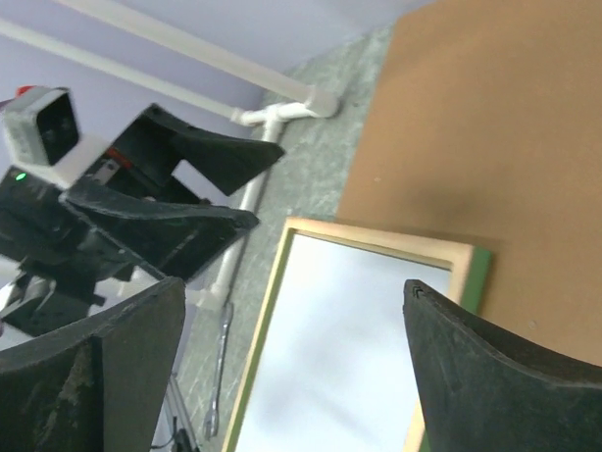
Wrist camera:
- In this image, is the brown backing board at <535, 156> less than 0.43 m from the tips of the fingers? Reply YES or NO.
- YES
